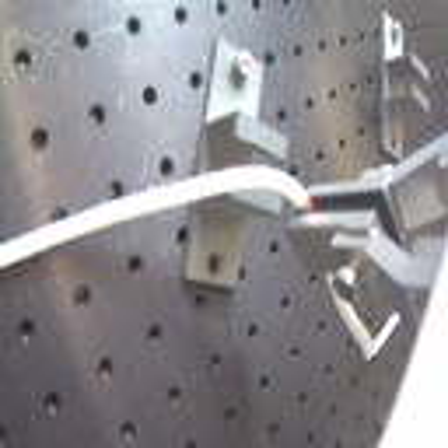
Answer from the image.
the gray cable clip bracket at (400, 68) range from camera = 25.2 cm
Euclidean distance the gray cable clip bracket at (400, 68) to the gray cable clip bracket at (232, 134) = 18.1 cm
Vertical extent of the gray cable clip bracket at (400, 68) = 3.1 cm
